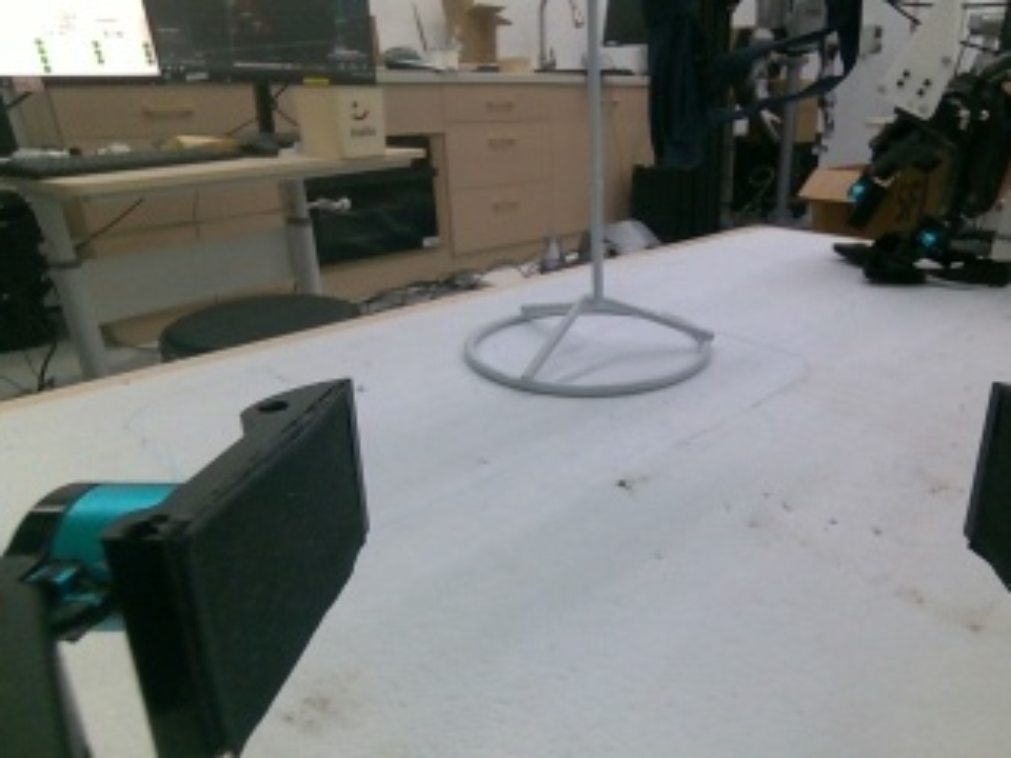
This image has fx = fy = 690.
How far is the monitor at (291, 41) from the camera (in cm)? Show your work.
Real span ≈ 54.0 cm
Edges: (156, 41), (371, 41)
Apparent span = 371 - 156 = 215 px
Distance = focal length · real span / apparent span = 690 · 54.0 / 215 = 173.3 cm
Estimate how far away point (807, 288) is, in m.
0.50
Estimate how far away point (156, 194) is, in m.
1.21
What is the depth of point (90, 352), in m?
1.54
